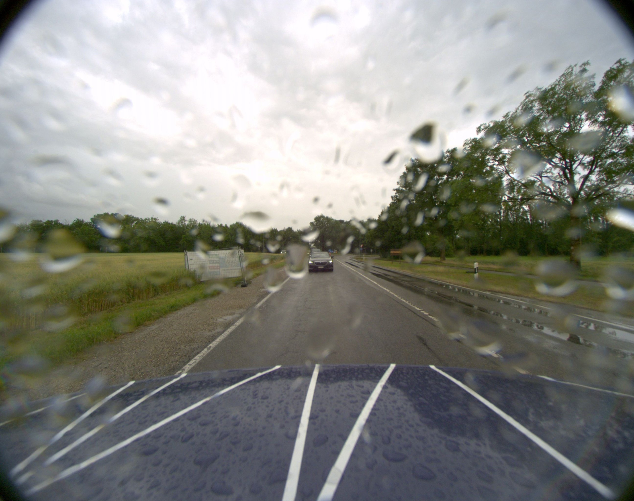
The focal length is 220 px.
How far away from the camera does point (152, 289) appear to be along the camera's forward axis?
9265 mm

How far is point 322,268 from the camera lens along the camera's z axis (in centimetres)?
1603

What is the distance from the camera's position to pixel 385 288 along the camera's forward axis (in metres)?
9.64

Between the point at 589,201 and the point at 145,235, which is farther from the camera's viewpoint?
the point at 145,235

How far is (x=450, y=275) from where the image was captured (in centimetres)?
1553

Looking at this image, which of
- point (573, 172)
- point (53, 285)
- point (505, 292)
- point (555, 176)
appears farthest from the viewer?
point (555, 176)

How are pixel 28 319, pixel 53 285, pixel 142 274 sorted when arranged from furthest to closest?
pixel 142 274 > pixel 53 285 > pixel 28 319

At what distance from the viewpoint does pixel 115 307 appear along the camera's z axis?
7560 mm

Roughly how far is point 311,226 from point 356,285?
57617 mm

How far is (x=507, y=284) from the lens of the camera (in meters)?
11.7

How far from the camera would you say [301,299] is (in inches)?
305

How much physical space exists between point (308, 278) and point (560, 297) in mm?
11058

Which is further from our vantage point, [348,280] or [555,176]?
[555,176]

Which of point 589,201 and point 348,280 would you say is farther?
point 589,201

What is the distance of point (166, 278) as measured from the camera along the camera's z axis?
32.9 feet

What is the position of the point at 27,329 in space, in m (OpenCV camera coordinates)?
(-6.94, 1.83, 5.31)

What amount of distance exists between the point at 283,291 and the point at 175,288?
542cm

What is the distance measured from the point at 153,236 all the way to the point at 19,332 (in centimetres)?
9067

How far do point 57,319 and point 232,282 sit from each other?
7.51m

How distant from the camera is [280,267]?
2267cm

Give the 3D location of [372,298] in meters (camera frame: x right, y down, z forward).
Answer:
(1.85, 1.55, 7.55)

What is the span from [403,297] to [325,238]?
199 ft

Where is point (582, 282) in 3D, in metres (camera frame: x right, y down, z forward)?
(14.87, 1.68, 12.53)
